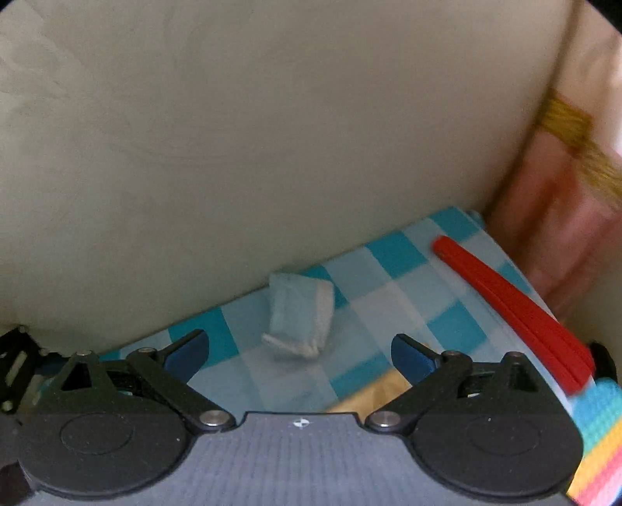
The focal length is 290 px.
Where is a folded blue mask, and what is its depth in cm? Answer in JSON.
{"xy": [299, 317], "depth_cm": 23.5}
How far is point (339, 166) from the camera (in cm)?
21.8
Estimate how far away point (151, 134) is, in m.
0.125
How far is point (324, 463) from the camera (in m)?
0.044
